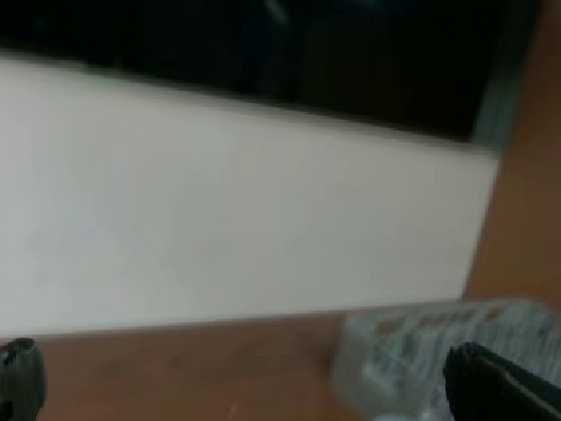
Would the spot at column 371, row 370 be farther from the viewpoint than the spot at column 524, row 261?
No
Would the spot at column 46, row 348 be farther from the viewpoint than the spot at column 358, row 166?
No
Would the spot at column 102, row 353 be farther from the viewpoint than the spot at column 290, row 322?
No
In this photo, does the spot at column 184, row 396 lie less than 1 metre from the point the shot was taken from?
Yes
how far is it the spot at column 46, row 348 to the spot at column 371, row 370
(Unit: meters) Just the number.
0.442
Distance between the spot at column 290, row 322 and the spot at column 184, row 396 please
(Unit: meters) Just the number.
0.302
